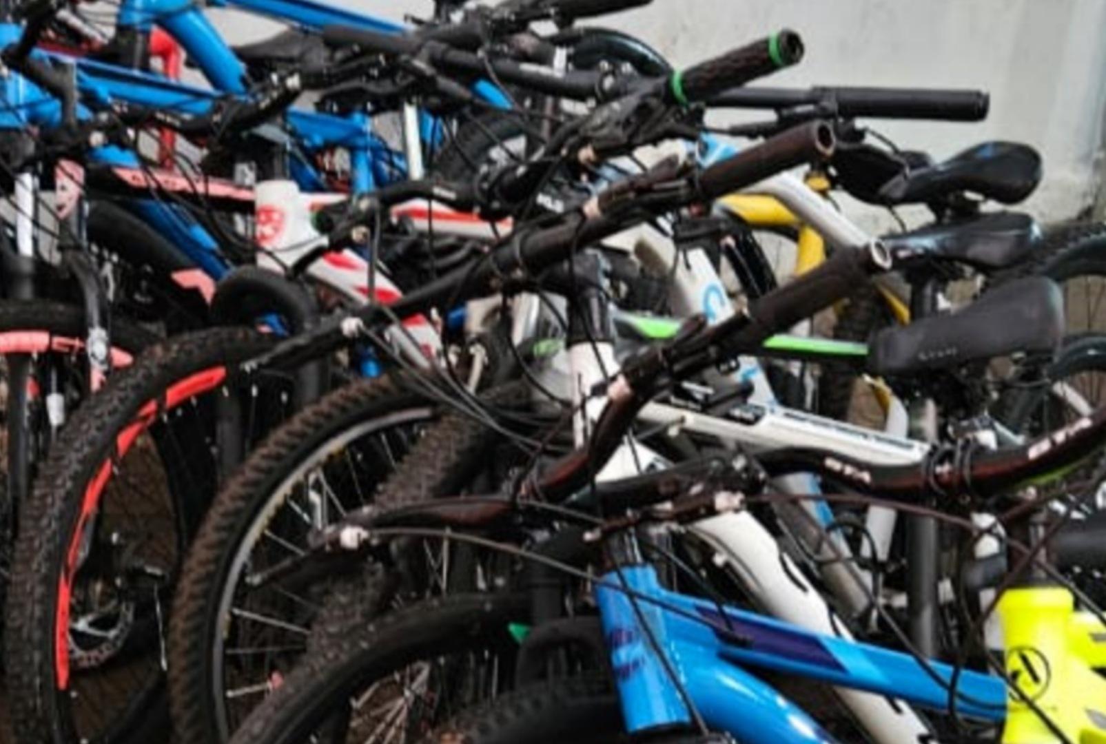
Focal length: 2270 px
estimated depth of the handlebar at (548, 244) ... 2.11 meters
